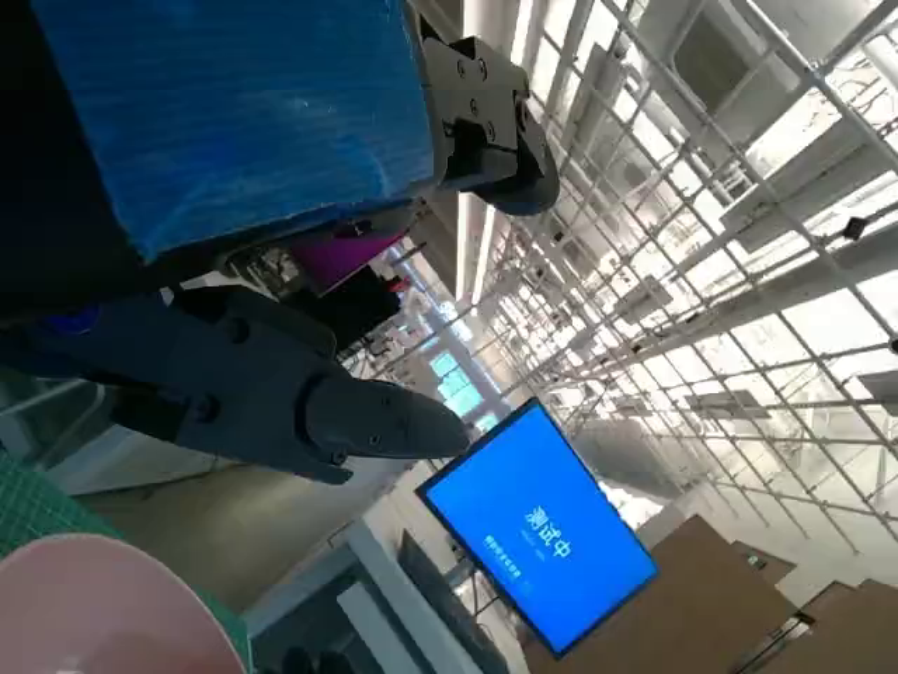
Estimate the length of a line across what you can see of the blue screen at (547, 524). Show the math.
True span ≈ 30.8 cm
Edge pixels: (485, 575), (598, 484)
Span in the image = sqrt((598 - 485)^2 + (575 - 484)^2) = 145 px
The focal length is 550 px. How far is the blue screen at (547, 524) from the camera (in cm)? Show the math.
Distance = focal length * true span / span in the image = 550 * 30.8 / 145 = 116.8 cm
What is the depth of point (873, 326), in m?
3.078
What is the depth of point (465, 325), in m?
5.982
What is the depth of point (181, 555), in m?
1.650
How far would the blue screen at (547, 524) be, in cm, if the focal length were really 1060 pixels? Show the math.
Distance = focal length * true span / span in the image = 1060 * 30.8 / 145 = 225.2 cm
